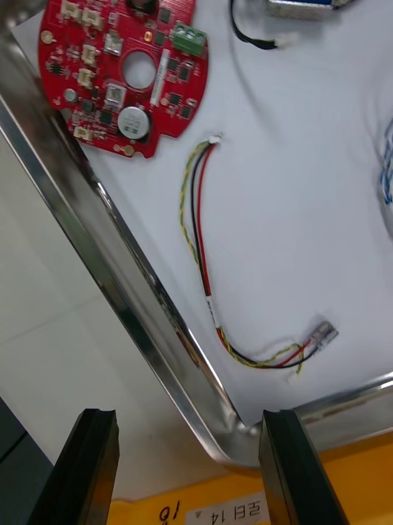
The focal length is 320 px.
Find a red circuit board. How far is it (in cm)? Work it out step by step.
Position in the image: (63, 47)
Edge pixels: (42, 79), (206, 79)
Size in the image = 206 - 42 = 164 px
Real size ~ 9.0 cm
Distance from the camera = focal length * real size / size in the image = 320 * 9.0 / 164 = 17.6 cm
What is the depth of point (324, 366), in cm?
22.1
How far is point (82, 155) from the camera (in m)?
0.196
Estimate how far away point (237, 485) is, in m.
0.252
